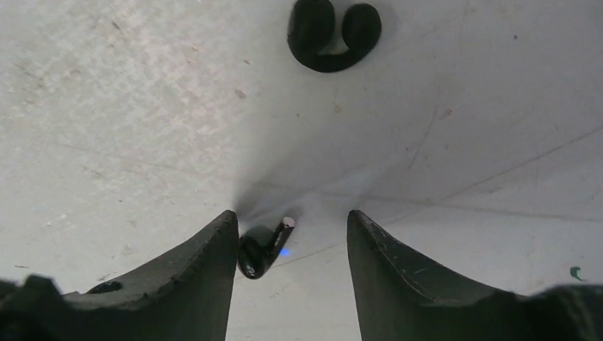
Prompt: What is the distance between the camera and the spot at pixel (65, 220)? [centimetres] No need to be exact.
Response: 16 cm

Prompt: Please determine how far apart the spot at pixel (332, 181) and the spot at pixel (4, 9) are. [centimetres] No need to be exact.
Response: 12 cm

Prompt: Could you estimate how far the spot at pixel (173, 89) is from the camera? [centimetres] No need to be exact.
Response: 12 cm

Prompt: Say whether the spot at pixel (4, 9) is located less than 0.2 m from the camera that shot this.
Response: Yes

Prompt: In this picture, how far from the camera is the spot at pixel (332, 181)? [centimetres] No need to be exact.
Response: 14 cm

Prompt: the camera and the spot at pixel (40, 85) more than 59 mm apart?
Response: Yes

